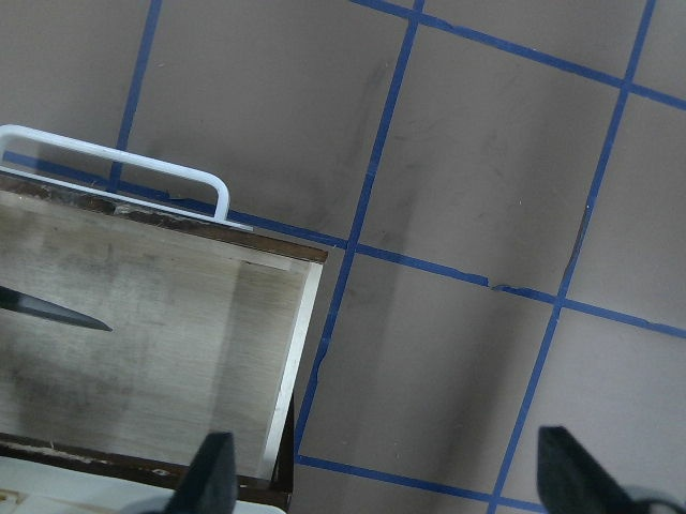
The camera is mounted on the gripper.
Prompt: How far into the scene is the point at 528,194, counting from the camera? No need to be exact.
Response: Approx. 534 mm.

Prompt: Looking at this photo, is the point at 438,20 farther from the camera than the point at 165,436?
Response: Yep.

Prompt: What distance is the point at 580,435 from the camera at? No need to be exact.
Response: Approx. 572 mm.

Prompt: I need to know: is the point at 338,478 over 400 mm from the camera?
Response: Yep.

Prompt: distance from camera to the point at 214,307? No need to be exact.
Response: Approx. 397 mm.

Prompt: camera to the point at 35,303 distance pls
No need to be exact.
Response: Approx. 379 mm.

